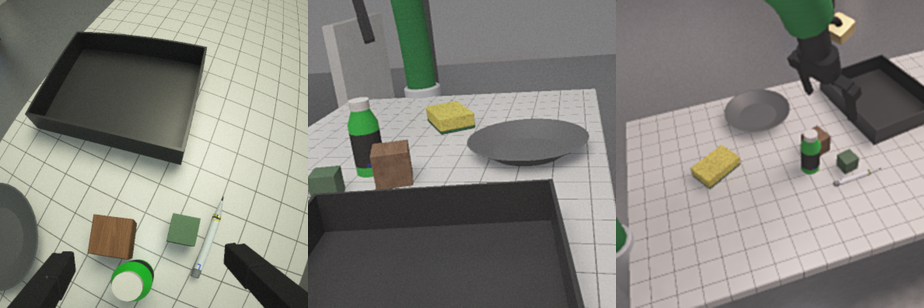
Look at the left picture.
What lateral correction lines the TCP up with the bottle at <131, 281>? Tell me briefly. Something like 12 mm left.
Is the bin at <123, 93> sitting left or right of the fingertips? Answer in a sentence. I'd say left.
Approach-axis distance from fingertips to the bin at <123, 93>, please. Tell me briefly. 285 mm more.
In the image, to point at the bin at <123, 93>, up or down for the end effector? Answer in a sentence. Go up to aim at the bin at <123, 93>.
Is the gripper's aim off the marker at <208, 241> by no more than 51 mm? no
The cube at <112, 236> left of the gripper? yes
How much more forward travel do the fingers need to be level with the cube at <112, 236>? Tell me briefly. About 142 mm along the axis.
does the block at <183, 229> fall within 230 mm of gripper tips yes
